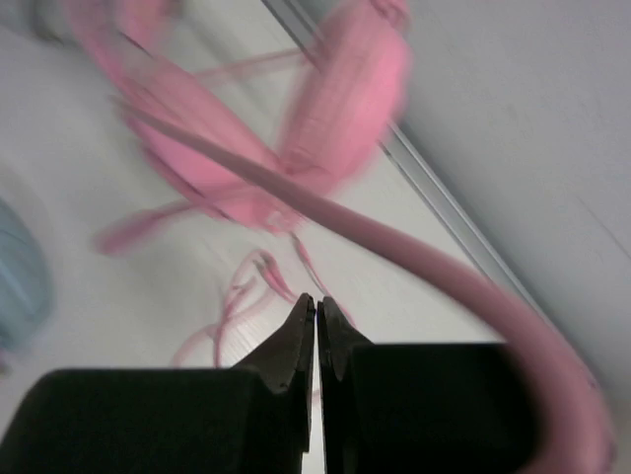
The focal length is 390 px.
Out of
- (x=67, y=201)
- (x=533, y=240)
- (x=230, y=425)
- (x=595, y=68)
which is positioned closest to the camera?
(x=230, y=425)

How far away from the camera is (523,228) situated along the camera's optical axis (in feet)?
1.818

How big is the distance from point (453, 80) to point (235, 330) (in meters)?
0.403

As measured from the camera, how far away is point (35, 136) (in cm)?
41.4

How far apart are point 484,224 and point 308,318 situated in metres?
0.558

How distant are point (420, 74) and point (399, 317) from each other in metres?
0.323

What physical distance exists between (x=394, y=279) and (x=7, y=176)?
0.463 meters

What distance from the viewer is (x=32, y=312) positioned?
0.368 metres

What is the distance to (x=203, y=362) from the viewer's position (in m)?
0.436

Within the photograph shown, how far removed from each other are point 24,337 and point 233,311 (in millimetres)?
204

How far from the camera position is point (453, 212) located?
0.595 meters

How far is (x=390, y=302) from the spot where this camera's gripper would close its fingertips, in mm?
391

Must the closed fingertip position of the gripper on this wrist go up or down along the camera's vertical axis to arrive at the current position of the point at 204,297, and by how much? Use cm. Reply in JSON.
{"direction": "down", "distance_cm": 4.3}

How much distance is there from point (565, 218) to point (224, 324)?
444mm

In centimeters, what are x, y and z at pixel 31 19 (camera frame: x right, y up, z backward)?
(-28.2, 21.5, -37.5)

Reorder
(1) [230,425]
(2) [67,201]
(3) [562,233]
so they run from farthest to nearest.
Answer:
1. (3) [562,233]
2. (2) [67,201]
3. (1) [230,425]

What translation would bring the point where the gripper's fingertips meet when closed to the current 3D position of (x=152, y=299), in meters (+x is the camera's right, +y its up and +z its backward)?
(-0.184, -0.043, -0.280)

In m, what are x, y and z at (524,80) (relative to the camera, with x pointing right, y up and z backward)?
(0.219, 0.171, -0.413)

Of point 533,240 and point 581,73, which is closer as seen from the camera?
point 581,73

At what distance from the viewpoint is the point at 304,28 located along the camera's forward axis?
55.6 cm

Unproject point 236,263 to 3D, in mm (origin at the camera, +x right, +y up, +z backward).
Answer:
(-101, -28, -464)

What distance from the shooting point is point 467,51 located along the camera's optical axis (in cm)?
44.0

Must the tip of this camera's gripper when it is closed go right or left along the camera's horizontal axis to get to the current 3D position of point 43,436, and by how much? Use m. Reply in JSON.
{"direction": "left", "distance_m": 0.020}

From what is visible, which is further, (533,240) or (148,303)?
(533,240)

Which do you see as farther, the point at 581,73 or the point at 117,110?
the point at 117,110

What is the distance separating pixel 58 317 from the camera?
0.397 m

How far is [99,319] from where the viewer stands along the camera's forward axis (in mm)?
409
